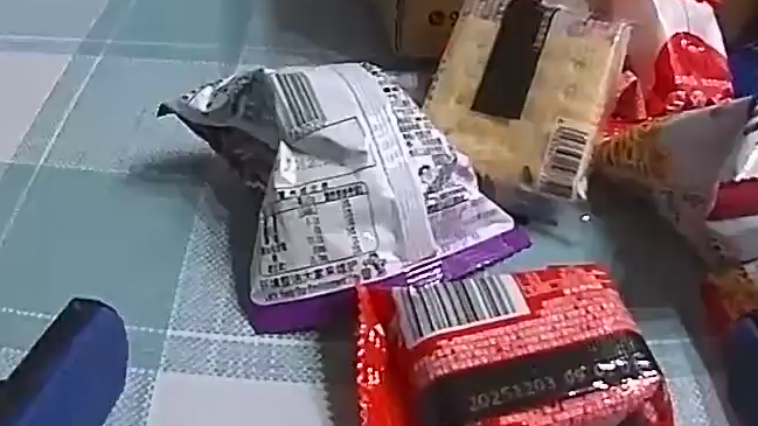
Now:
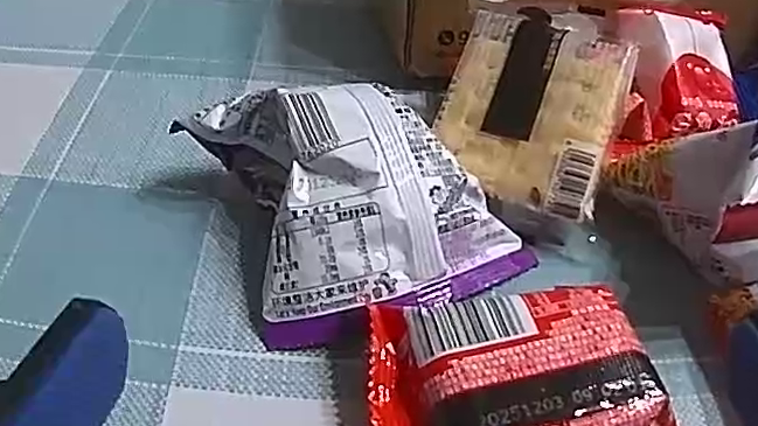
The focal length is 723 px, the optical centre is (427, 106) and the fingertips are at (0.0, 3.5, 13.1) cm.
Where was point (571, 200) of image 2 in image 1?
[563, 179]
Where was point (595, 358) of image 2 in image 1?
[587, 338]
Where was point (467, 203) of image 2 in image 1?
[457, 183]
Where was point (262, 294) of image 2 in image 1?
[250, 277]
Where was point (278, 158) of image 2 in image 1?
[266, 139]
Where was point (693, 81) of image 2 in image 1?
[686, 58]
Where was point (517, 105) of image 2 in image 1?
[508, 84]
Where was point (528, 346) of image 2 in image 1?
[520, 326]
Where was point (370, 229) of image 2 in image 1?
[359, 209]
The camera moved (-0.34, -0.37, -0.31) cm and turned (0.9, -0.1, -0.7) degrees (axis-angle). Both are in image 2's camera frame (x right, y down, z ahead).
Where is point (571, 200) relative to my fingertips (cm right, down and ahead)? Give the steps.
Same point in image 1: (563, 179)
Lens distortion: small
Corrected for the turn = (563, 179) rotated by (-0.9, 0.1, 0.7) degrees = (564, 192)
Parallax in y = 192 - 200 = -8 px, too small to triangulate
Estimated depth ≈ 27.2 cm
Right of the camera ≈ 5.6 cm
Down from the camera ≈ 3.6 cm
Offset = (right, down, depth) - fingertips = (5.6, 3.6, 27.2) - (0.0, 3.5, 13.1) = (5.6, 0.1, 14.1) cm
If I closed now, would that point be between the fingertips? no
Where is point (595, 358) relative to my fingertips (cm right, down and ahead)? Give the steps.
Same point in image 1: (587, 338)
Lens distortion: too large to triangulate
Estimated depth ≈ 19.7 cm
Right of the camera ≈ 4.9 cm
Down from the camera ≈ 7.3 cm
Offset = (right, down, depth) - fingertips = (4.9, 7.3, 19.7) - (0.0, 3.5, 13.1) = (4.9, 3.8, 6.6) cm
If I closed now, would that point be between the fingertips? no
